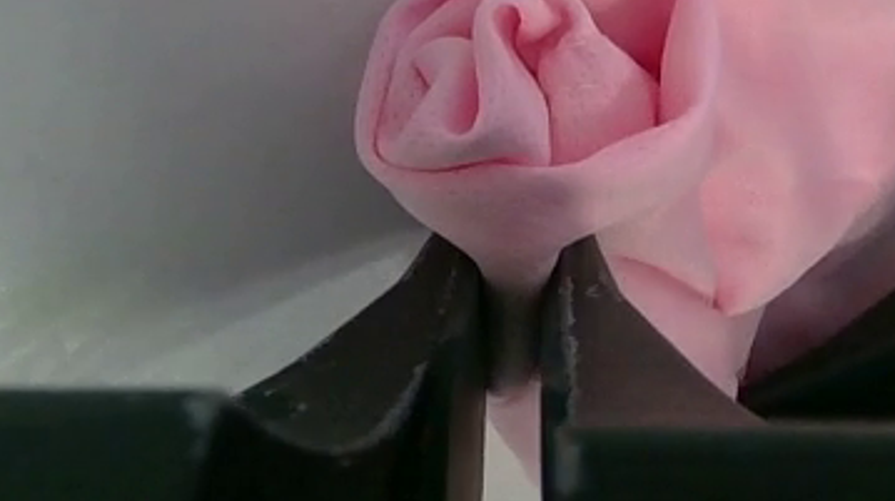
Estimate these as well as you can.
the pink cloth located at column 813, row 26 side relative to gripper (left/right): Right.
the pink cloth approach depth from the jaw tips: 3.0 cm.
